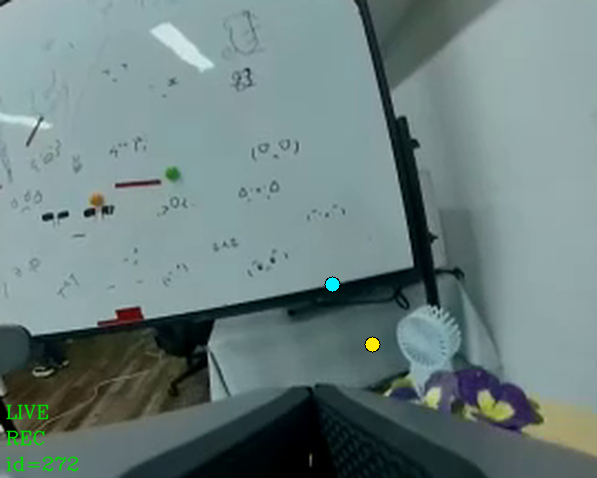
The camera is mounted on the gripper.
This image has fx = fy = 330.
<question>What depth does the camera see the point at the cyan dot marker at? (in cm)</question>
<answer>66.2</answer>
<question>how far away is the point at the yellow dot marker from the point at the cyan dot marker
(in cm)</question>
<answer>18.8</answer>
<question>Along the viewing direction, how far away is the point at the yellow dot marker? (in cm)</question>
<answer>72.7</answer>
